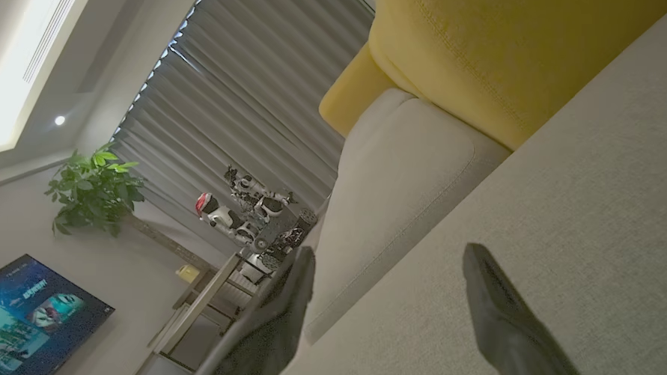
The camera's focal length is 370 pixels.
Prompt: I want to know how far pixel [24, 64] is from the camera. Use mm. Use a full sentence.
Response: Relative to the camera, pixel [24, 64] sits at a depth of 3160 mm.

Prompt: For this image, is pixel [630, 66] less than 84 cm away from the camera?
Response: Yep.

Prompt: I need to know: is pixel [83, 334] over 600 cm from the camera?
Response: Nope.

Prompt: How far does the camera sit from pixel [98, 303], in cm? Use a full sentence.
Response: From where the picture was taken, pixel [98, 303] is about 293.8 cm away.

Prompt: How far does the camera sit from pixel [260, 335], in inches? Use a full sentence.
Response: Pixel [260, 335] lies at roughly 3.0 in from the camera.

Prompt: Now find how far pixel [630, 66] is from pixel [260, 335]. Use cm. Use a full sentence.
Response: From pixel [260, 335] to pixel [630, 66] it is 44.0 cm.

